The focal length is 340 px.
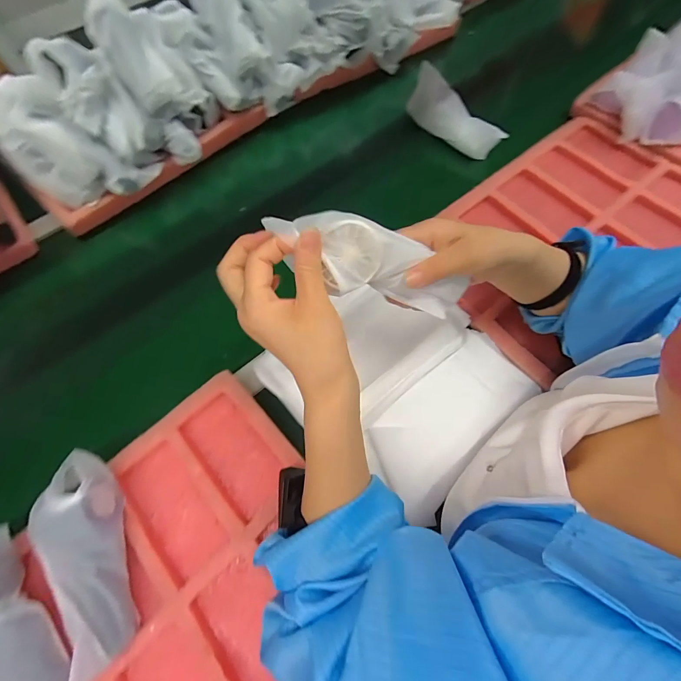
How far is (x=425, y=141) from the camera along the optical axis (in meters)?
0.640

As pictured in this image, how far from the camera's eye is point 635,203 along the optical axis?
0.543 m

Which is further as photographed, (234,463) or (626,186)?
(626,186)

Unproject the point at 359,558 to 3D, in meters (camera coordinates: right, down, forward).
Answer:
(0.014, 0.162, 0.252)

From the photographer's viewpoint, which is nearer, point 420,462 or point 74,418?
point 420,462

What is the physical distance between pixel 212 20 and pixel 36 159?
0.369m

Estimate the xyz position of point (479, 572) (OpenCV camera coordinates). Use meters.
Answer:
(0.073, 0.122, 0.178)

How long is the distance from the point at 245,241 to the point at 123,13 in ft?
1.853

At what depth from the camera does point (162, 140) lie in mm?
559

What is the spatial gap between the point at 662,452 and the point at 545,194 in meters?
0.494

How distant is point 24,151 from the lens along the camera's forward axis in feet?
1.708

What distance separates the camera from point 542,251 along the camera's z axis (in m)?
0.347

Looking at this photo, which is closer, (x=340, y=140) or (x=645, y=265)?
(x=645, y=265)

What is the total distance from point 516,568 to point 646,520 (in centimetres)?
7.8

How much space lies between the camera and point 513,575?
0.532 feet

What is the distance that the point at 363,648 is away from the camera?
19.4 cm

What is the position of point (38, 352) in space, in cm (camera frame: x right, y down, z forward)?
(-42.7, 1.7, 47.9)

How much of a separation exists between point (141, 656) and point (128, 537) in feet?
0.338

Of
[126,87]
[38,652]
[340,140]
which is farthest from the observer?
[340,140]

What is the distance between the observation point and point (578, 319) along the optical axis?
1.173 feet

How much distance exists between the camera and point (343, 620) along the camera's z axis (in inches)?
9.11

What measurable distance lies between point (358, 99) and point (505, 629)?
87.5 centimetres

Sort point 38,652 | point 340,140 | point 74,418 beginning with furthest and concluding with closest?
1. point 340,140
2. point 74,418
3. point 38,652
